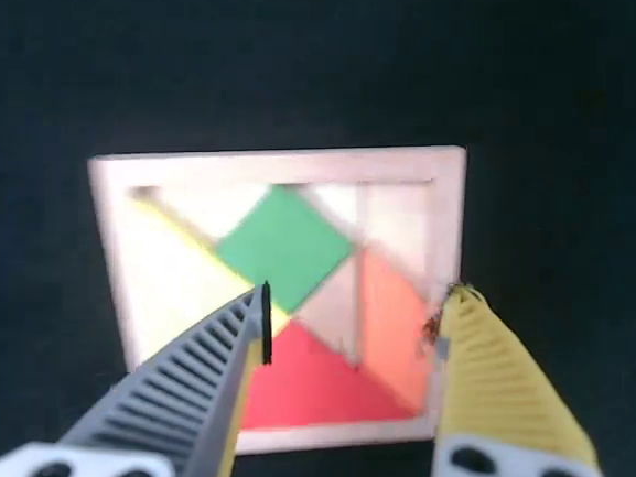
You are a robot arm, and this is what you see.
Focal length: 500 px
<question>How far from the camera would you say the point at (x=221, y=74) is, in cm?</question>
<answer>14.8 cm.</answer>
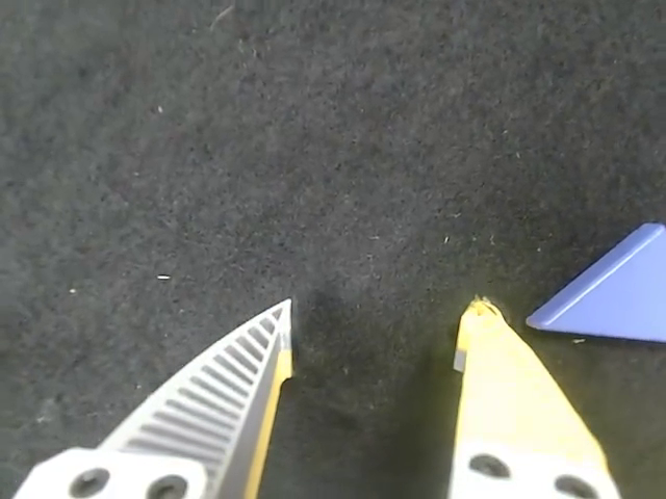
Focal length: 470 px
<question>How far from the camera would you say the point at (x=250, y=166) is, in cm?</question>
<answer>13.2 cm.</answer>
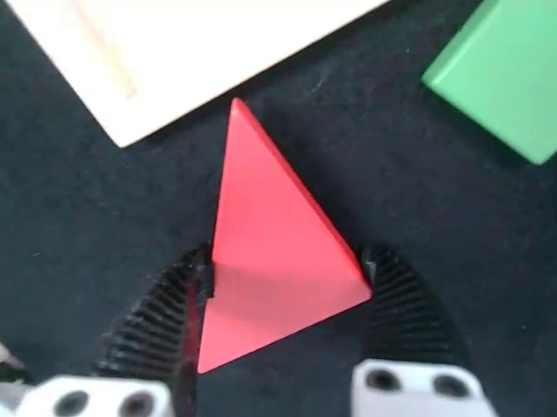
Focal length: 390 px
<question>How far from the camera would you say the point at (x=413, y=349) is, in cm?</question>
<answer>8.5 cm.</answer>
